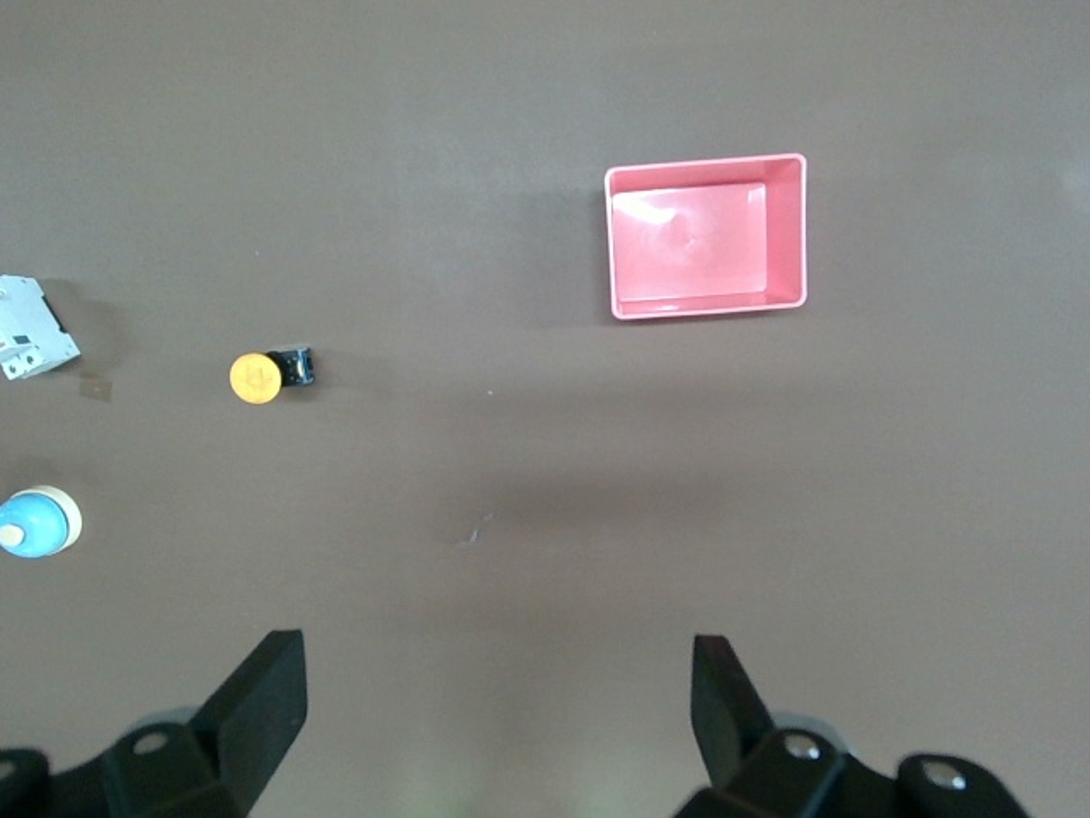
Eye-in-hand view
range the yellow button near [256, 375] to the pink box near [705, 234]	37.6 cm
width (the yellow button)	3.9 cm
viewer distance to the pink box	54.8 cm
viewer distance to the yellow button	50.0 cm
